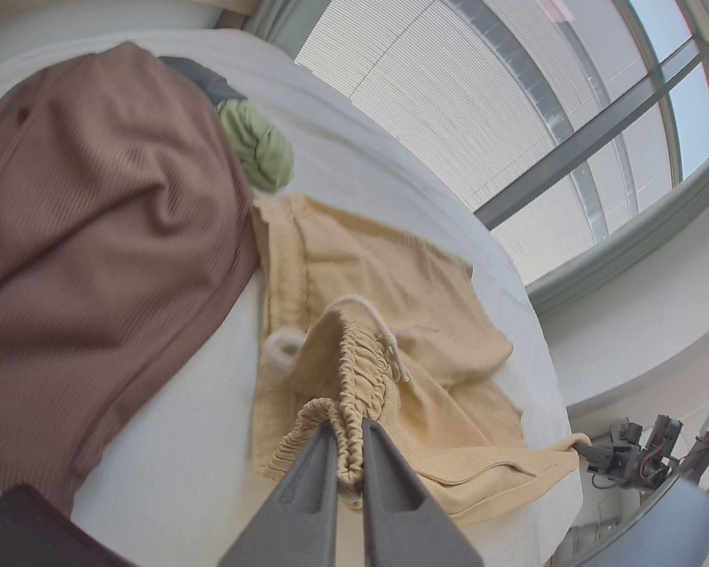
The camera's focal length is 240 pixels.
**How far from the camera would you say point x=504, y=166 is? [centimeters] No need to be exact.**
117 centimeters

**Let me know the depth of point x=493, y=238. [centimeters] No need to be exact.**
130 centimeters

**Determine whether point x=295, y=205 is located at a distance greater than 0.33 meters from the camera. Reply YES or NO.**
NO

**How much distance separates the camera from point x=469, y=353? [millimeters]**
277 millimeters

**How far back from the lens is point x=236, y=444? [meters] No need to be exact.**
0.11 meters

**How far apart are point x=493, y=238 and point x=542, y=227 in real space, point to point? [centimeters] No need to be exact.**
40 centimeters

